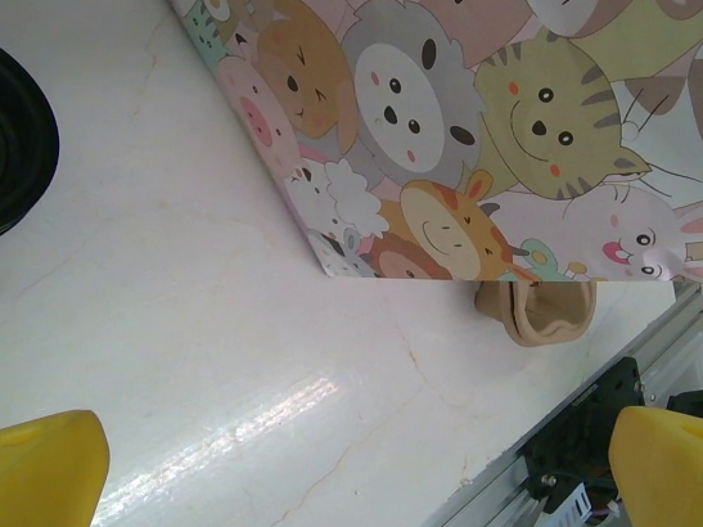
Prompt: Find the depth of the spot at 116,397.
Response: Approx. 257 mm.

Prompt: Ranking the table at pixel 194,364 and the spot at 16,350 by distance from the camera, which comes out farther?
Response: The table at pixel 194,364.

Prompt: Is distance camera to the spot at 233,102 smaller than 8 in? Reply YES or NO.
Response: NO.

